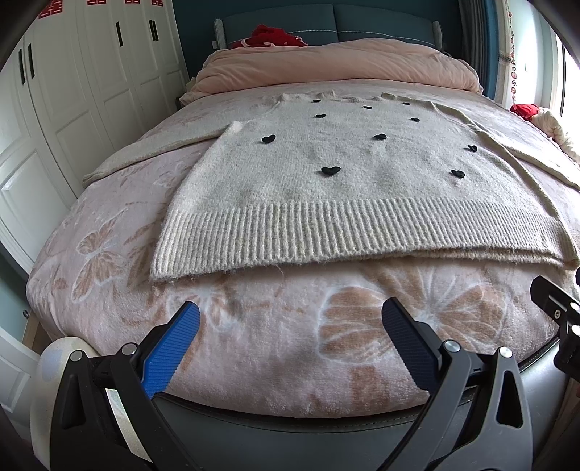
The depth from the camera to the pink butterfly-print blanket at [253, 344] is 11.7 cm.
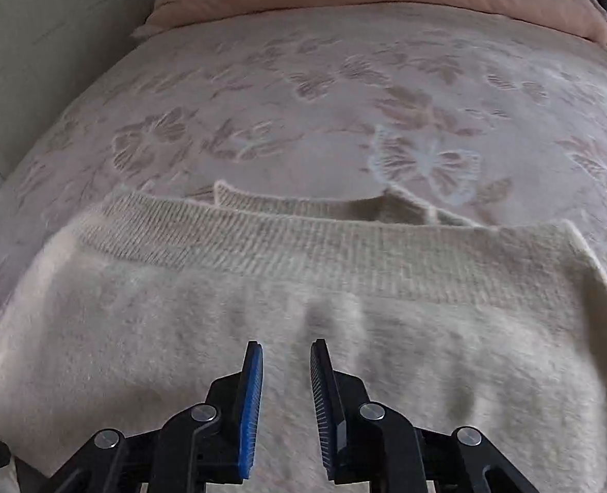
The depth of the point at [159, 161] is 27.3 cm.
